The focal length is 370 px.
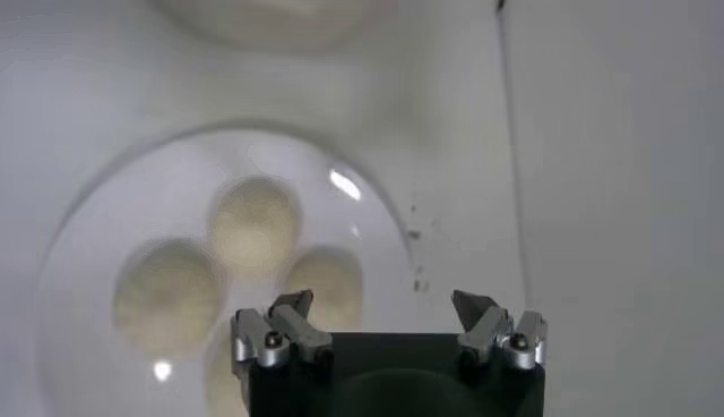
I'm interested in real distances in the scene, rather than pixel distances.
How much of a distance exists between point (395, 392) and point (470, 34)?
1.412ft

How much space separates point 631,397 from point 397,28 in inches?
17.39

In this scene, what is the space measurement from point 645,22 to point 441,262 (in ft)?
0.972

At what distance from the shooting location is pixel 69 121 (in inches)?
12.39

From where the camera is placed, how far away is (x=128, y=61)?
1.090ft

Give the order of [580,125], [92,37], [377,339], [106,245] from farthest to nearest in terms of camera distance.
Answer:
[580,125]
[92,37]
[106,245]
[377,339]

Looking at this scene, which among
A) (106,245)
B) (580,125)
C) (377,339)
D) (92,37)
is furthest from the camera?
(580,125)

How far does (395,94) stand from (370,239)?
6.33 inches

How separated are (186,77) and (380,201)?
22.0cm

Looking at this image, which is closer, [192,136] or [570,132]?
[192,136]

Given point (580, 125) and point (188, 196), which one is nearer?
point (188, 196)

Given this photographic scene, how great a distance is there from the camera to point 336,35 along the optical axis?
39.1 cm

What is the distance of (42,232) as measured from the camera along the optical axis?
0.301 m

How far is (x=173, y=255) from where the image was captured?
0.320 meters

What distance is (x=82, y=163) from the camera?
1.030ft

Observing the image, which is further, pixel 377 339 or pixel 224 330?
pixel 224 330

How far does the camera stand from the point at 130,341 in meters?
0.304

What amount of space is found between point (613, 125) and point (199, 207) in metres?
0.408

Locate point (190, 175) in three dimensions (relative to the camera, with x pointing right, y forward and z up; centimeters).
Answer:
(-15.7, 32.9, 3.1)

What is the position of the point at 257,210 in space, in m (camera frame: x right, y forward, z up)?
(-0.102, 0.347, 0.000)

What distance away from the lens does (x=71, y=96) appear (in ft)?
1.039

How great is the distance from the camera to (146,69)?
1.102 ft

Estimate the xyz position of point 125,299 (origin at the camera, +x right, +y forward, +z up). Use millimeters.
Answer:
(-200, 304, -74)
